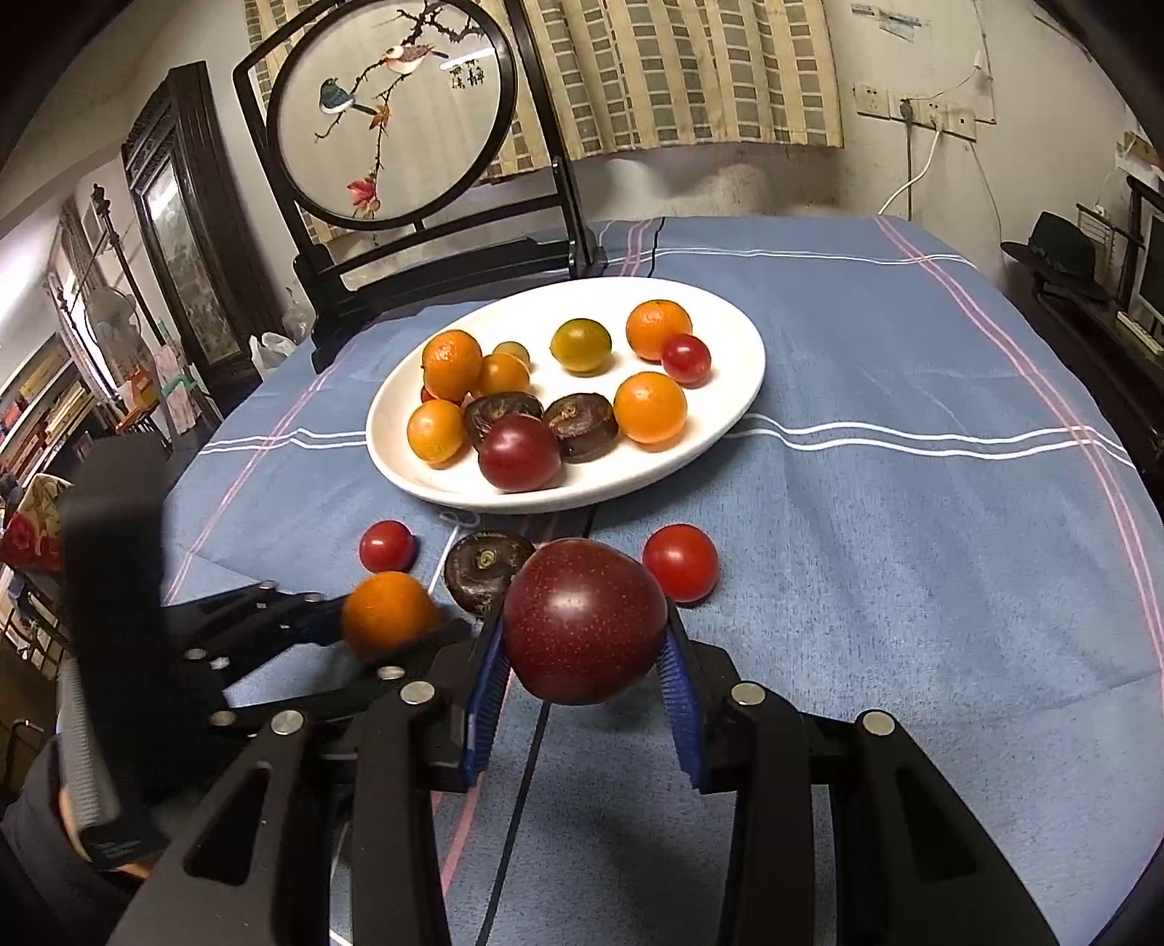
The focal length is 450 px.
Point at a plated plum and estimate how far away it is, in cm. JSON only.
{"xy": [520, 451], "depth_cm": 20.5}
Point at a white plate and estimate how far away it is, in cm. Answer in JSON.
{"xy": [736, 406], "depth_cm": 21.1}
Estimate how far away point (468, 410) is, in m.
0.254
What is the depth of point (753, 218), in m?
0.504
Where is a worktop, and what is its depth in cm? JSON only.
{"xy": [908, 582], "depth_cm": 15.1}
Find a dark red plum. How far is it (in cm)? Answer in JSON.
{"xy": [583, 619], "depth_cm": 9.3}
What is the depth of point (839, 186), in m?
0.740
